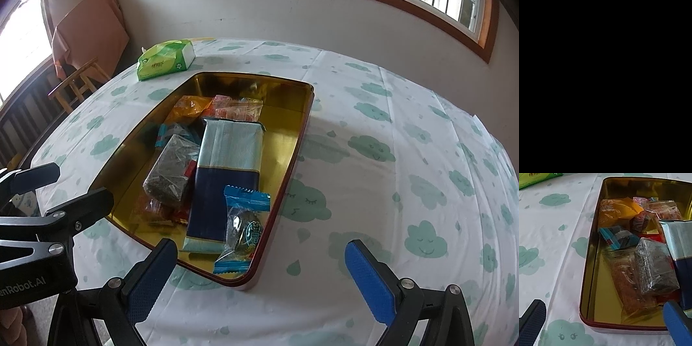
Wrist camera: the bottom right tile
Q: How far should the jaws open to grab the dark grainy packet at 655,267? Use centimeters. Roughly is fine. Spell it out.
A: four centimetres
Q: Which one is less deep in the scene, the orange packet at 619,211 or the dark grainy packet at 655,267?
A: the dark grainy packet
